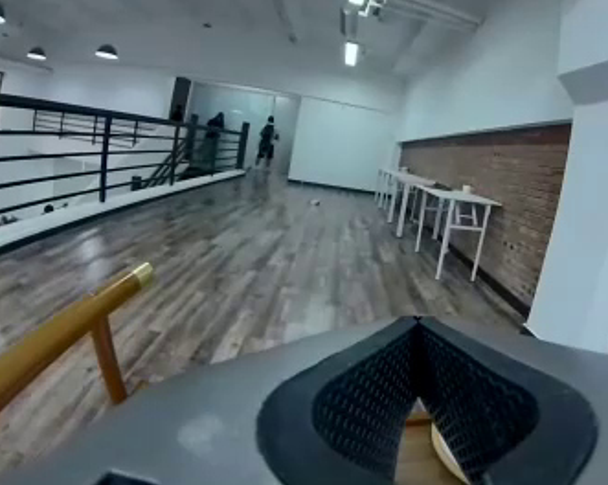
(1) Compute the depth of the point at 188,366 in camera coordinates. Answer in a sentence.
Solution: The depth is 1.25 m.
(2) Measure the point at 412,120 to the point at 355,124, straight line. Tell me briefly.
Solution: Approximately 1.20 m.
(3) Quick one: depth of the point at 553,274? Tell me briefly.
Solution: Estimated at 1.13 m.
